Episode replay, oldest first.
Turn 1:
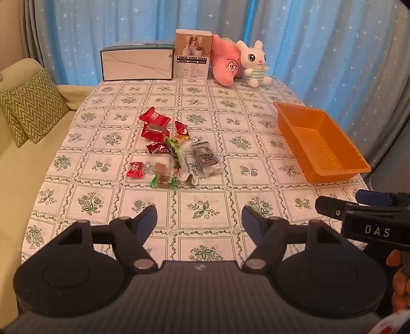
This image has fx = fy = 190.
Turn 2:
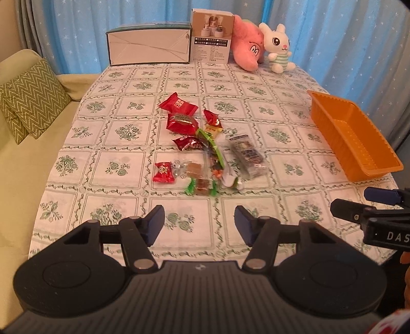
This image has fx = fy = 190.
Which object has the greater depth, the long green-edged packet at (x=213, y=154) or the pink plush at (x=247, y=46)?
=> The pink plush.
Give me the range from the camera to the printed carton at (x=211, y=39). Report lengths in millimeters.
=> Approx. 540 mm.
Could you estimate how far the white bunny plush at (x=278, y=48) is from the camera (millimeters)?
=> Approx. 544 mm.
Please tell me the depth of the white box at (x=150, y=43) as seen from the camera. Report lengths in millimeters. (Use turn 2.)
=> Approx. 517 mm.
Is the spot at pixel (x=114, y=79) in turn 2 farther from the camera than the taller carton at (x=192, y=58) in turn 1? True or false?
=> False.
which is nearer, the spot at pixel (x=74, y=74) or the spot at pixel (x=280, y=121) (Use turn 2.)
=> The spot at pixel (x=280, y=121).
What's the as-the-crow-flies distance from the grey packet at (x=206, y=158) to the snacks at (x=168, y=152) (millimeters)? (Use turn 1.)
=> Approx. 83 mm.
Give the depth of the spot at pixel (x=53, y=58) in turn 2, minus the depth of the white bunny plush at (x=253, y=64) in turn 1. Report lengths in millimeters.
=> 249 mm.
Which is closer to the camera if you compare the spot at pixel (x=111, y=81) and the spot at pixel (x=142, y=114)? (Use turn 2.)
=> The spot at pixel (x=142, y=114).
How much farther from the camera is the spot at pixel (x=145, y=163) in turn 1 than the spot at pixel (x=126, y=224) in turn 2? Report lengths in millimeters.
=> 293 mm.
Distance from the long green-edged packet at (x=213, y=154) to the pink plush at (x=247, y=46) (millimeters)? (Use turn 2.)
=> Approx. 492 mm.
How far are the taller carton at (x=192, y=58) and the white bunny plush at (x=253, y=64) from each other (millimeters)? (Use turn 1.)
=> Approx. 232 mm.
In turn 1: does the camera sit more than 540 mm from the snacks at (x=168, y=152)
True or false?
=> False.
